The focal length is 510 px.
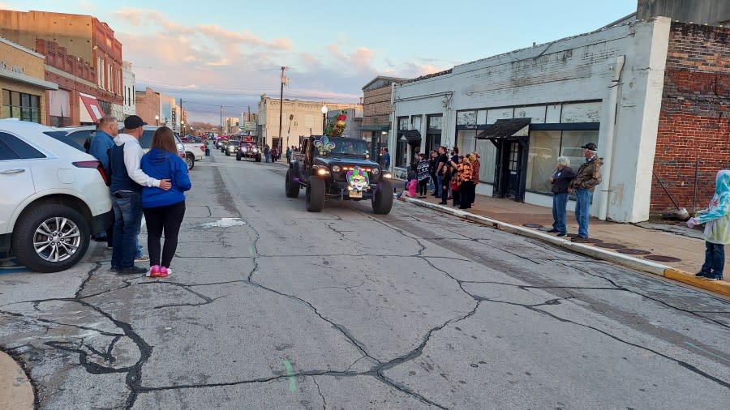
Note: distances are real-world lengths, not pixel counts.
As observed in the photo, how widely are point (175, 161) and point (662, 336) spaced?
5443 millimetres

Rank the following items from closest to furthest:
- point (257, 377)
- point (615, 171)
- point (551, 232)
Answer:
point (257, 377) → point (551, 232) → point (615, 171)

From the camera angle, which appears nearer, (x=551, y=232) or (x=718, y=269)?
(x=718, y=269)

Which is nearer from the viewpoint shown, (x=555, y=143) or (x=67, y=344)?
(x=67, y=344)

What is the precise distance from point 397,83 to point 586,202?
20298 mm

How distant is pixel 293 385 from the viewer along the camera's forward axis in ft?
11.8

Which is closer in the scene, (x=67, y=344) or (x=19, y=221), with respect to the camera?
(x=67, y=344)

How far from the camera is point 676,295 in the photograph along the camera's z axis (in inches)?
271

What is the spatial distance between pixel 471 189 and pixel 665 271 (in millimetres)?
7064

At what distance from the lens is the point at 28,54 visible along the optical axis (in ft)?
71.6

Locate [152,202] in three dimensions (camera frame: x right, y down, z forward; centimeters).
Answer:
(-238, -2, 574)

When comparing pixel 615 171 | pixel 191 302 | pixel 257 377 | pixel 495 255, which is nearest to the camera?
pixel 257 377

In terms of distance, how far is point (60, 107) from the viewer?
26234 mm

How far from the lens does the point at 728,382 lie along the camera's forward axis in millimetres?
4070

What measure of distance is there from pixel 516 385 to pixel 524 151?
13909 mm

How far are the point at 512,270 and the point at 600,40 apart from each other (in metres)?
9.13

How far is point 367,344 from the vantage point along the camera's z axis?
4.38m

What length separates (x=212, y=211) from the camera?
11.8 m

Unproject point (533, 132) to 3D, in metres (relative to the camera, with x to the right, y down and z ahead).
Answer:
(5.45, -2.35, 16.55)

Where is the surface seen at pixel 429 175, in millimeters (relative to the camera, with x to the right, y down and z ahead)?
(2218, -1018, 17578)

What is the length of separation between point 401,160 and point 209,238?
1966cm

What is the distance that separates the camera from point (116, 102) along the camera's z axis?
40.3 metres

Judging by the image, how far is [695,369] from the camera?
169 inches
